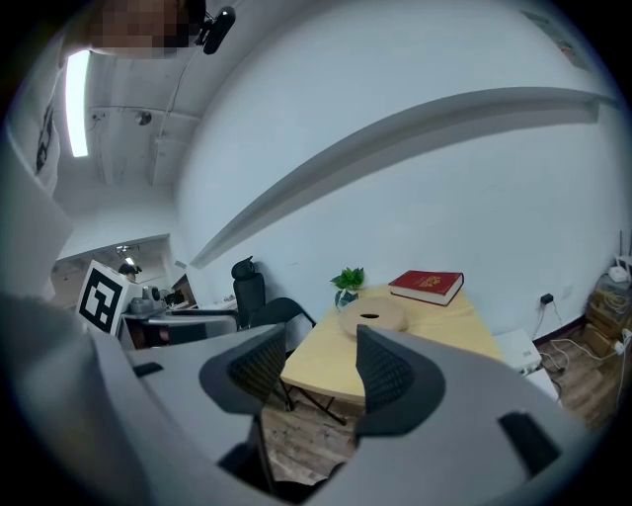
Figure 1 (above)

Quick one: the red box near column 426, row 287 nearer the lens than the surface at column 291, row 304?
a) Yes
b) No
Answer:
a
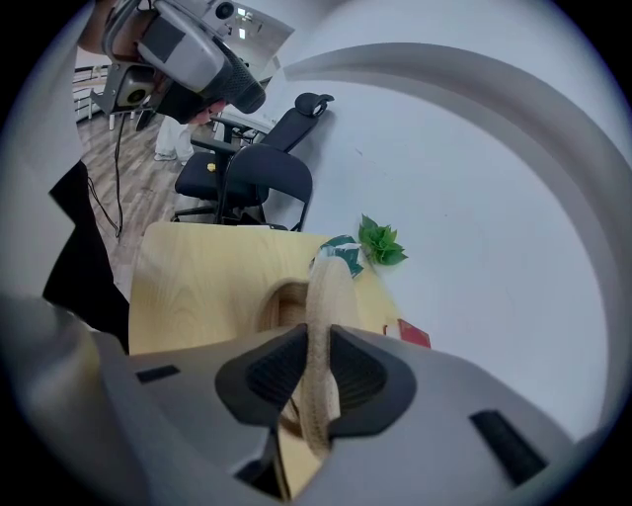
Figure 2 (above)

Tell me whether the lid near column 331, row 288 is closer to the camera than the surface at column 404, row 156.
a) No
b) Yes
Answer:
b
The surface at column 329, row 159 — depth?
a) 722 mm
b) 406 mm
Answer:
a
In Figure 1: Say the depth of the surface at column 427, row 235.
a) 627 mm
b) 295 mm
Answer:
a
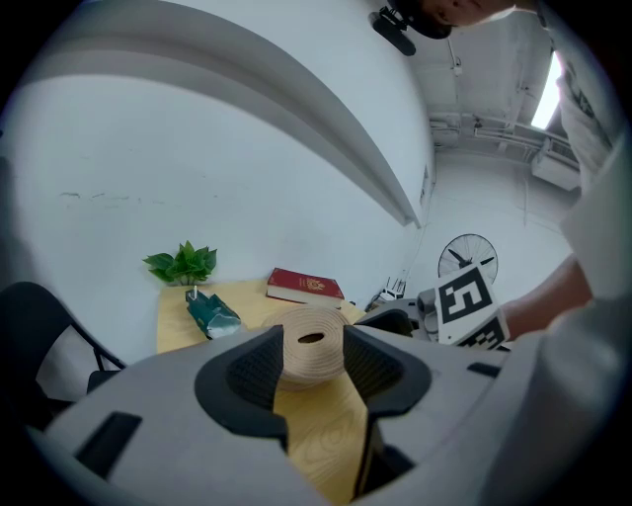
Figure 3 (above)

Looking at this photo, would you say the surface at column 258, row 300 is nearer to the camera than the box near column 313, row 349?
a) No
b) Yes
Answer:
a
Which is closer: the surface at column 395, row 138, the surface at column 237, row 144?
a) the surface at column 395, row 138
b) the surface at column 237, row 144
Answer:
b
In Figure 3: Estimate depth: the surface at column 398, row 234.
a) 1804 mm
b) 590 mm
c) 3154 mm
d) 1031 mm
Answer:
a
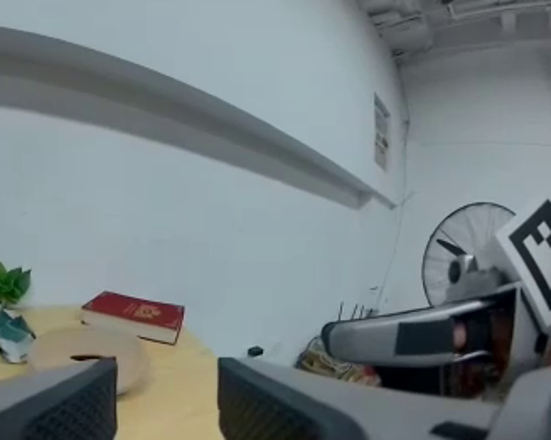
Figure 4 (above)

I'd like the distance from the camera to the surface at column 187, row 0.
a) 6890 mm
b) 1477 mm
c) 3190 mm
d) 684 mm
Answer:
d
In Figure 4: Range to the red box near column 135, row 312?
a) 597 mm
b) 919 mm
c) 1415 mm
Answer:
a
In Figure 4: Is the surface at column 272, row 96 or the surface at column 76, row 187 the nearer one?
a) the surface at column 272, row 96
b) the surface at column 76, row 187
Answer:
b
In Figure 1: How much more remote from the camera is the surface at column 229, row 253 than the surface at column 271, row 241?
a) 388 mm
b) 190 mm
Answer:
a
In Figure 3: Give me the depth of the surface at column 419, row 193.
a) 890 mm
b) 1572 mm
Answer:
b
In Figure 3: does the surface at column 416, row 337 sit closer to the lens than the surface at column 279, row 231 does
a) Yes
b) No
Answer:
a
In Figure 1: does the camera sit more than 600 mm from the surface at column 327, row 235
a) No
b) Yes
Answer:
b
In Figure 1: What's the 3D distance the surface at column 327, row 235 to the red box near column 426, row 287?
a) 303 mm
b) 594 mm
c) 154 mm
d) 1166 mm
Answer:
b
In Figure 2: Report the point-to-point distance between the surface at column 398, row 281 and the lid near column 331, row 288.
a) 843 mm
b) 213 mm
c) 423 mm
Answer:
c
